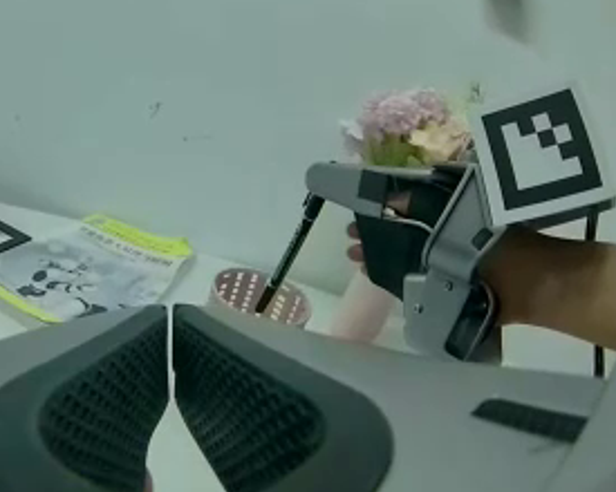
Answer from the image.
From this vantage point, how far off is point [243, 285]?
342 mm
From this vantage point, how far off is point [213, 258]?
553 mm
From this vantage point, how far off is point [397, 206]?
237 mm
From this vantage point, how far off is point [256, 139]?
497 mm
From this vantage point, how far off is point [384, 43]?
485 mm
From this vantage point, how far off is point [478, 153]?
196 mm
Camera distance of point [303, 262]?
587 mm
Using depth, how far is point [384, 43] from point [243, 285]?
416 mm
